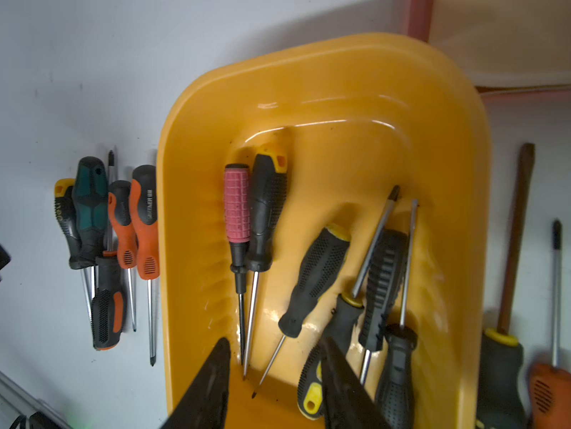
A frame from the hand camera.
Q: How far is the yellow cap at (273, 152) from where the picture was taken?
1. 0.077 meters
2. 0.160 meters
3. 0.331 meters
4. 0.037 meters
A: 2. 0.160 meters
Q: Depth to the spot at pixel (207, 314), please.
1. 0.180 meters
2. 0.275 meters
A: 1. 0.180 meters
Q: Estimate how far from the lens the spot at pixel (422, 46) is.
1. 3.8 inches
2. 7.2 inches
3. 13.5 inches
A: 1. 3.8 inches
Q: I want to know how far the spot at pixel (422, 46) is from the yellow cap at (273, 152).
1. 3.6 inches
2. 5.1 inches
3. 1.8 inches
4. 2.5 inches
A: 1. 3.6 inches
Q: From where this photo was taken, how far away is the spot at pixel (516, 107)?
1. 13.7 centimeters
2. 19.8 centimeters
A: 1. 13.7 centimeters
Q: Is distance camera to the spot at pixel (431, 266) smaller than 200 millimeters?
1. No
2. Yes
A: 2. Yes
